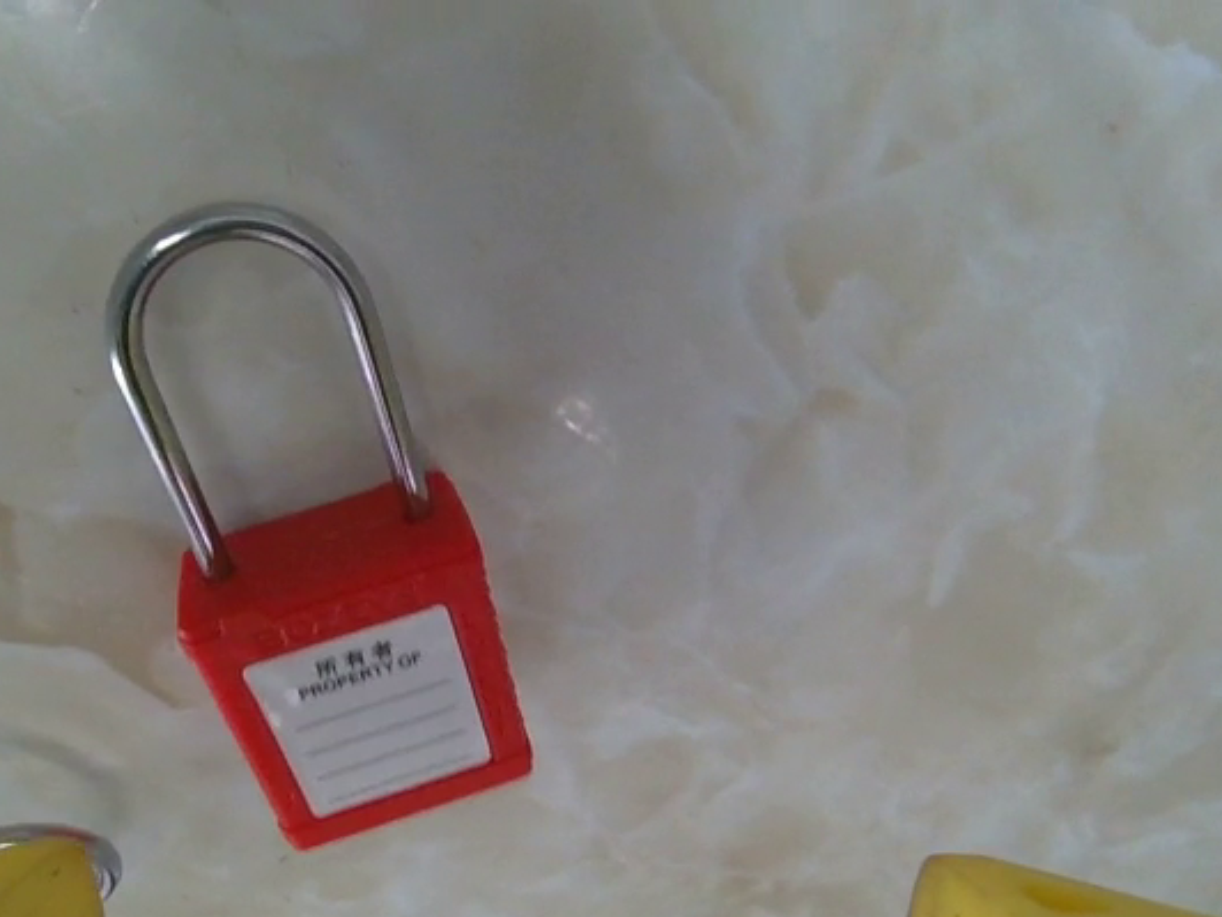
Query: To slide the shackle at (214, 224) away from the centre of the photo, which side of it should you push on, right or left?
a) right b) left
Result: a
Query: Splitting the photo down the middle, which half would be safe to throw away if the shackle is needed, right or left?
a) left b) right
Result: b
